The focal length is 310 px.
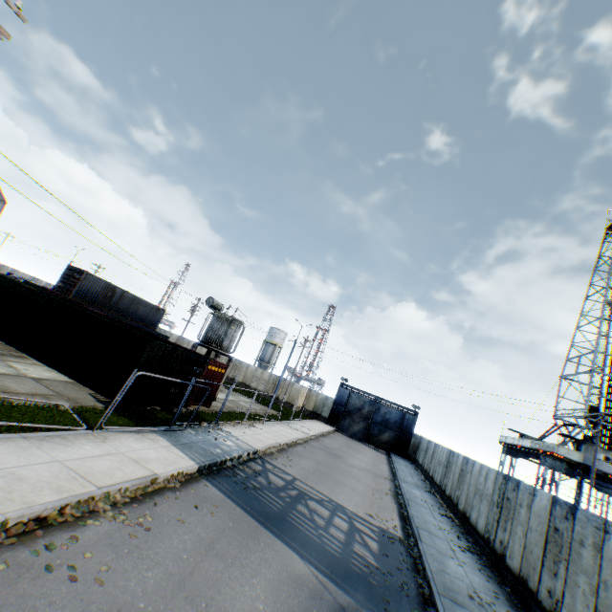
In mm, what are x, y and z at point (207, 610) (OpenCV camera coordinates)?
(-1602, 4930, 4953)

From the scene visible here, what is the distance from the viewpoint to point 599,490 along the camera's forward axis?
1283 inches

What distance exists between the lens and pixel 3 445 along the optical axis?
6820 mm

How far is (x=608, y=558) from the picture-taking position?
22.8 ft

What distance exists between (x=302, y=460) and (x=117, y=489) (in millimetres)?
12156

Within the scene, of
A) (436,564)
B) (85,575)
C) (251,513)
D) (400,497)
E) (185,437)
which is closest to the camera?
(85,575)

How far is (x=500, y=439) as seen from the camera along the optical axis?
123 ft

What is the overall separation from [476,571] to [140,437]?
12.7 metres

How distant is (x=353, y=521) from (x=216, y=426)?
26.3ft

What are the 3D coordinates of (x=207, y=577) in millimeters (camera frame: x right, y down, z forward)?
(-1819, 5032, 5680)

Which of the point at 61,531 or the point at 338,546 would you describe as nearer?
the point at 61,531

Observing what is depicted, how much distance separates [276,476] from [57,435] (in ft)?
26.3

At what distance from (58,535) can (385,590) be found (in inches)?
291

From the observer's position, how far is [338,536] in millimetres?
9539

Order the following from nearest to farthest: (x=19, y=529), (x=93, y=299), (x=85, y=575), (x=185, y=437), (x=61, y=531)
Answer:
(x=85, y=575) < (x=19, y=529) < (x=61, y=531) < (x=185, y=437) < (x=93, y=299)

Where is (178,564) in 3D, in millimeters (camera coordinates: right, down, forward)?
(-2373, 4808, 5688)

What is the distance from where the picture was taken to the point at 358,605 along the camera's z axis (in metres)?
6.61

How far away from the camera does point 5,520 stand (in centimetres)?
488

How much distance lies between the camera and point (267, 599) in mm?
5734

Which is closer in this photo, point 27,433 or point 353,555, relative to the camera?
point 27,433

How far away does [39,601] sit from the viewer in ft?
13.3

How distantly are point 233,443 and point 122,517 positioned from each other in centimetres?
836

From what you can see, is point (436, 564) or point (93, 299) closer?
point (436, 564)
